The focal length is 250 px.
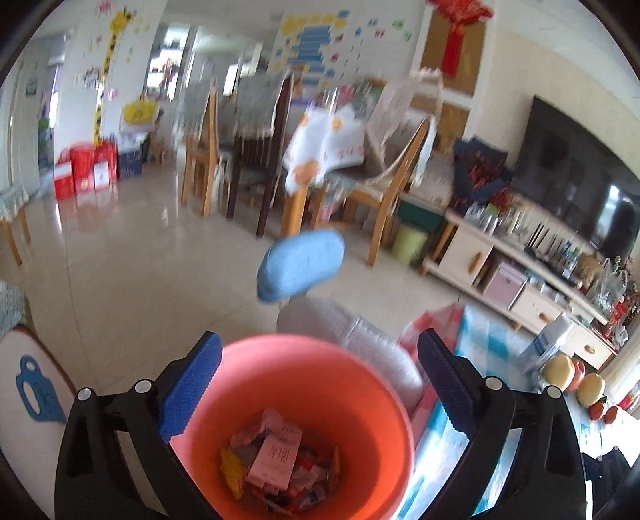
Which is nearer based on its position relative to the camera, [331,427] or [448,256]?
[331,427]

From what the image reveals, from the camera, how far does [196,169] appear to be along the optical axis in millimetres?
1633

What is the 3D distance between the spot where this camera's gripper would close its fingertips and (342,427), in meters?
0.205

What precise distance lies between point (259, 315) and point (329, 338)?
650mm

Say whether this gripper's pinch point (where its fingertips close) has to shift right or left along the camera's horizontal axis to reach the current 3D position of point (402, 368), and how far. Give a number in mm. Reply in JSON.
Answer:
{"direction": "right", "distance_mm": 108}

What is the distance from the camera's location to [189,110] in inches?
45.22

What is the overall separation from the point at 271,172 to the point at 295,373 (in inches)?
45.65

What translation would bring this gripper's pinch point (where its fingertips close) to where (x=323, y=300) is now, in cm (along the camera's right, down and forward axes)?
(0.2, 1.9, 24.0)

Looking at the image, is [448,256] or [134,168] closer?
[448,256]

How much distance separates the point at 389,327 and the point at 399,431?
90.9 cm

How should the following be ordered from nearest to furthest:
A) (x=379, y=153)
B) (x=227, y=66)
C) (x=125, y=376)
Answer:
(x=125, y=376), (x=379, y=153), (x=227, y=66)

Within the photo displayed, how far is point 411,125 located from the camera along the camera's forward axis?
1.138m

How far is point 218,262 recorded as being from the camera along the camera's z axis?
114.7 cm

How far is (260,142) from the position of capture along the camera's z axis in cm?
118.6

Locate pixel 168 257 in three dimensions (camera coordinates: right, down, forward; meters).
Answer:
(-0.783, -0.038, 1.086)

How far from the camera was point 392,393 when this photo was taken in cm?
20.7

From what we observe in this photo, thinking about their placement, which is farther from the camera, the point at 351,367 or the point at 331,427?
the point at 331,427

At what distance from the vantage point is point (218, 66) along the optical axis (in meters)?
2.891

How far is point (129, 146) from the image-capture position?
179.4 cm

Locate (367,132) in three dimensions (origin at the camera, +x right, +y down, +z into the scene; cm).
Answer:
(22.8, -66.6, 110.1)

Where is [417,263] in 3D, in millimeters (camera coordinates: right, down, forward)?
(633, -9, 1545)

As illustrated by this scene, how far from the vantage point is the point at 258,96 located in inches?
38.73

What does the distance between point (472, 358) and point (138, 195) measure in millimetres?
2358

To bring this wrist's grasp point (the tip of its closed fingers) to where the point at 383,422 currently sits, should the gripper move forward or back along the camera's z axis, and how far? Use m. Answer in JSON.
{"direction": "forward", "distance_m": 0.074}

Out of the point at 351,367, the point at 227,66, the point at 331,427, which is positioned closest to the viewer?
the point at 351,367

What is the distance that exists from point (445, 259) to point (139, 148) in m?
3.046

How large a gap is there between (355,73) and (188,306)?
6.468 ft
